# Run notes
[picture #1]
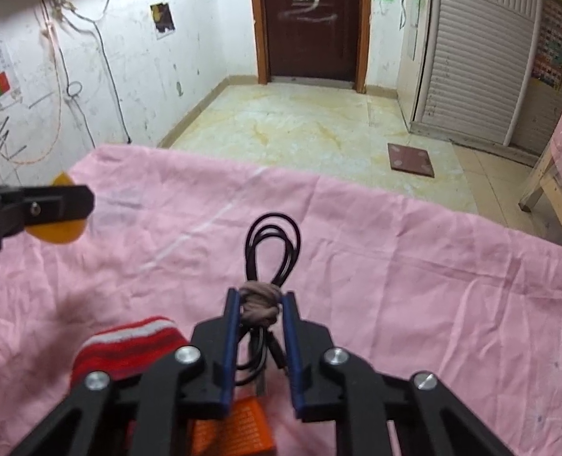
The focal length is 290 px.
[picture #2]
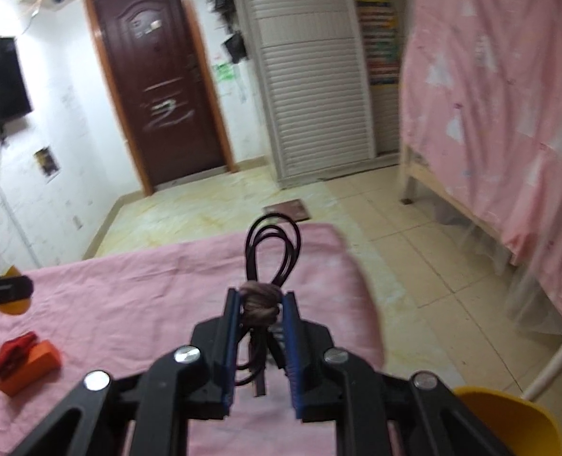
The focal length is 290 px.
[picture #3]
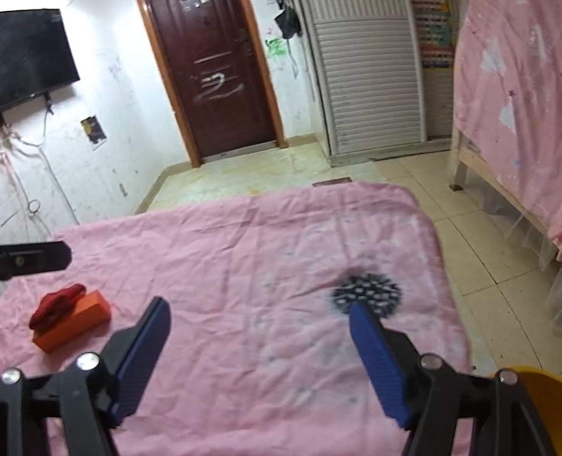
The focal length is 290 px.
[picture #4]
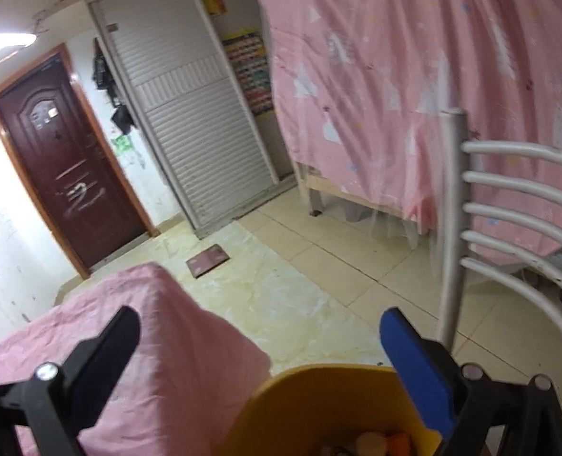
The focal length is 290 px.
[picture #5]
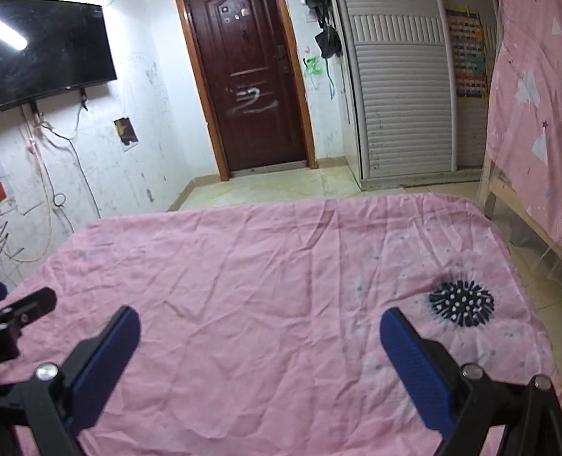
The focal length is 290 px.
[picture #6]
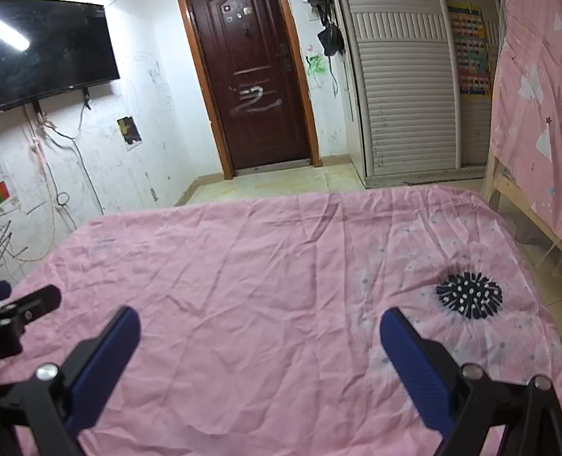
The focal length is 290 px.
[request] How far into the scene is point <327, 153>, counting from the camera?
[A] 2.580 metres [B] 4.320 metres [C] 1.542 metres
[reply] A
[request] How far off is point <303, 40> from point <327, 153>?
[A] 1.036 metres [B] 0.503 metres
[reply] A
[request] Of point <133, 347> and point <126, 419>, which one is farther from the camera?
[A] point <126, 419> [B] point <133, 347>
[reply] A
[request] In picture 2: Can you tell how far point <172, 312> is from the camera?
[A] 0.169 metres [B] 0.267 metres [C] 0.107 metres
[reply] B
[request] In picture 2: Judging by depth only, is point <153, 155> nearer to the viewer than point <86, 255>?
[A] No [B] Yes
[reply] A
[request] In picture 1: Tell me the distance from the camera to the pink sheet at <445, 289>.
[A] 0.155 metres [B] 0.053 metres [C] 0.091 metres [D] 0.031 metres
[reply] A
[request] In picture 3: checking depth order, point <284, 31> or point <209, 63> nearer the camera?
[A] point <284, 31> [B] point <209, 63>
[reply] A
